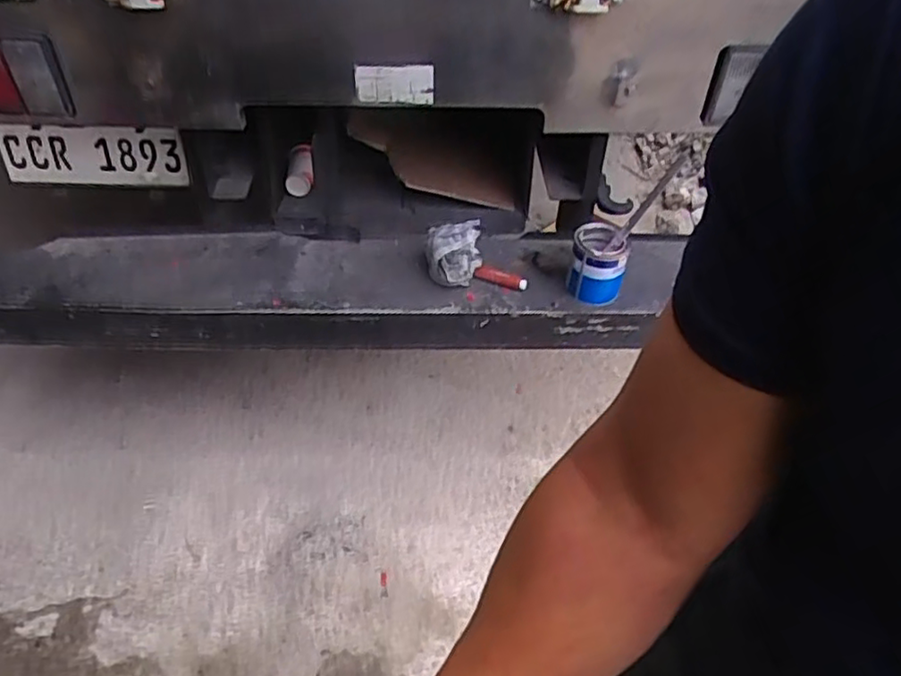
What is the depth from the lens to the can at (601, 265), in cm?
128.3
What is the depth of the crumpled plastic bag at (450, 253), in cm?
129.2
